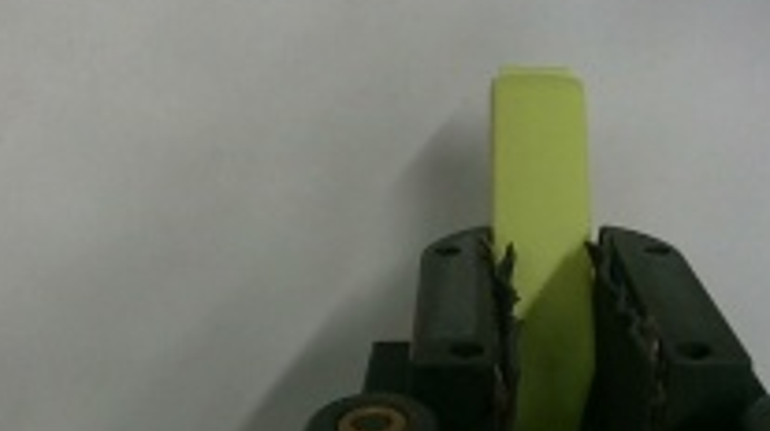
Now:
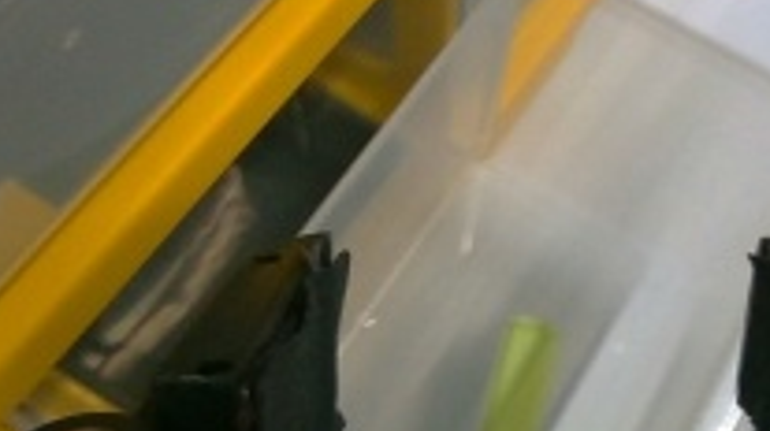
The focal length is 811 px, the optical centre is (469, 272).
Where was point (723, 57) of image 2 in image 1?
out of view
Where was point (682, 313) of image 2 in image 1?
out of view
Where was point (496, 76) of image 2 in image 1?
out of view
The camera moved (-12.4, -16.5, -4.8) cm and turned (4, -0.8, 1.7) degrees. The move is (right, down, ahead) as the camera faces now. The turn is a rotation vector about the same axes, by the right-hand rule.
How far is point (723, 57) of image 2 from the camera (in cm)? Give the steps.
Same point in image 1: out of view, so can't triangulate
Depth ≈ 14.5 cm
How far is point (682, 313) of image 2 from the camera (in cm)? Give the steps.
Same point in image 1: out of view, so can't triangulate
Depth ≈ 23.8 cm
